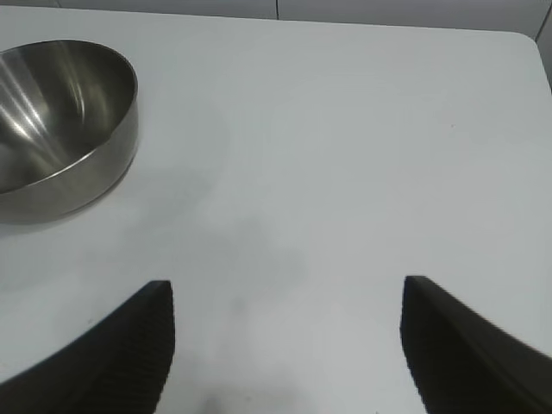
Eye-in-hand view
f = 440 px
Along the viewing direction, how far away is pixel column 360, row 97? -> 525 mm
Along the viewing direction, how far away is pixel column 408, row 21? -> 679 mm
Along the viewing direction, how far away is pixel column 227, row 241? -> 379 mm
